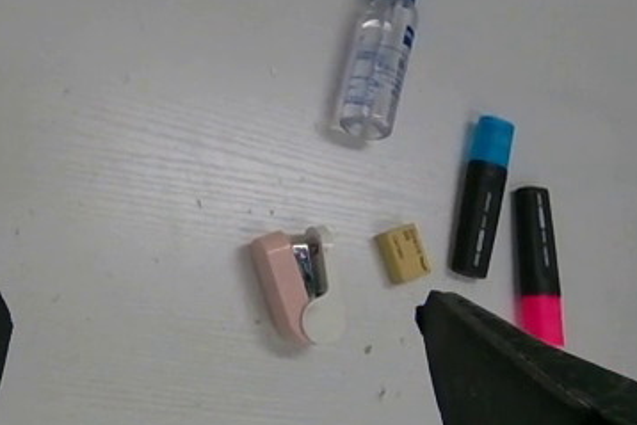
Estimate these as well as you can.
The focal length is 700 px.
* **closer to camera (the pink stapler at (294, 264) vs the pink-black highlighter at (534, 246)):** The pink stapler.
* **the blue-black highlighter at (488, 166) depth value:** 439 mm.
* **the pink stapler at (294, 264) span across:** 37 mm.
